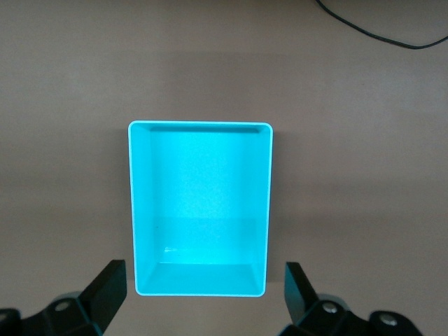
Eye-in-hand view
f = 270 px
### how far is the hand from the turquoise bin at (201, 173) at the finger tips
around 40.3cm

